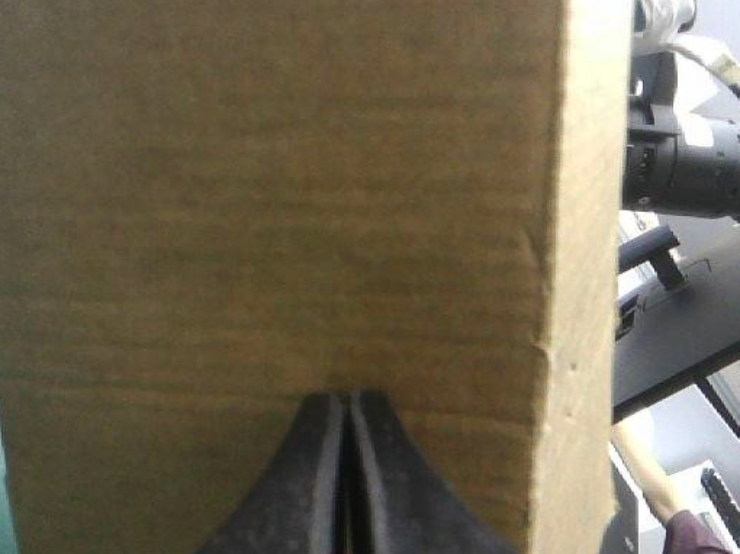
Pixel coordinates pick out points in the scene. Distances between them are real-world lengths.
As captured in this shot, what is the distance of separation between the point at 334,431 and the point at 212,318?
3.4cm

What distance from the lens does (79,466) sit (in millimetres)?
136

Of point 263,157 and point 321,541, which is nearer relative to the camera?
point 321,541

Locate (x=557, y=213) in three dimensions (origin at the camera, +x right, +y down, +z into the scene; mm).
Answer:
(28, -9, 107)

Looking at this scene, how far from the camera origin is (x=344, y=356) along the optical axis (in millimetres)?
118

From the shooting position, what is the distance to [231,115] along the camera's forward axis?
111mm

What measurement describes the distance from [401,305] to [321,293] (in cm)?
1.3

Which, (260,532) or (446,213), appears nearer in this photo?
(260,532)

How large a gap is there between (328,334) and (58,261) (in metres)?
0.050

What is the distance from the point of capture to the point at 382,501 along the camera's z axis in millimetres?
84

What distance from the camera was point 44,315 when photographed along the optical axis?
129 mm

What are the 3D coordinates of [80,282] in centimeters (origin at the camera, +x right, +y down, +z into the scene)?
(-5.1, 0.1, 12.5)

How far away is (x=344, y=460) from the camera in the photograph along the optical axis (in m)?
0.102

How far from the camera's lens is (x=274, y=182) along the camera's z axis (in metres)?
0.113

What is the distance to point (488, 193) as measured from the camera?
0.350ft

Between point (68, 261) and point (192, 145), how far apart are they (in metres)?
0.032

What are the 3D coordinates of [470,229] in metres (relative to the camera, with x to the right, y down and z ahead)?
(0.015, -0.007, 0.109)

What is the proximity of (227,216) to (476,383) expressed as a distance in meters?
0.048

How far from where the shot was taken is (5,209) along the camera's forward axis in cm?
12.4

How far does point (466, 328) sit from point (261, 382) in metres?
0.036
